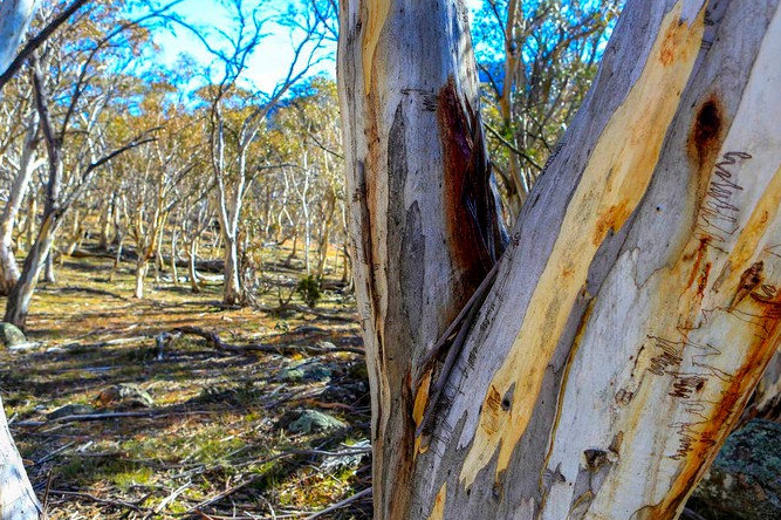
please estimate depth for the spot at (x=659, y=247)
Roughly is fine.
Its depth is about 279 centimetres.
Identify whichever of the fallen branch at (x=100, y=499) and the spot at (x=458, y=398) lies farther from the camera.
The fallen branch at (x=100, y=499), it's more distant.
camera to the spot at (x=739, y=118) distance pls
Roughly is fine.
That's 270 centimetres.
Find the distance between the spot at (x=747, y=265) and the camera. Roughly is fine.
It's about 272 centimetres away.
